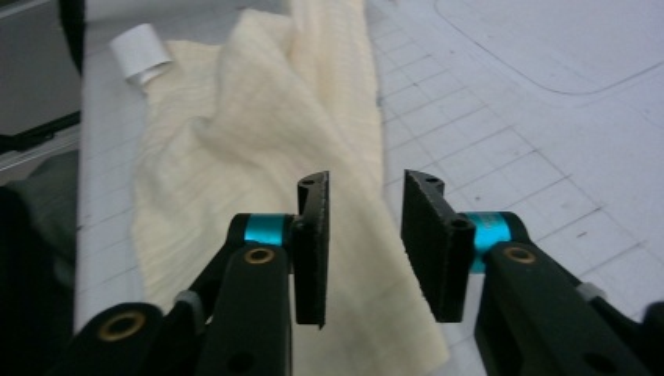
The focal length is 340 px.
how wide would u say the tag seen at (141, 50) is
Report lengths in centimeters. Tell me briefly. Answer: For the tag seen at (141, 50), the width is 3.6 centimeters.
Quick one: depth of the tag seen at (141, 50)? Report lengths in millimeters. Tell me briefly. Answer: Relative to the camera, the tag seen at (141, 50) sits at a depth of 254 millimeters.
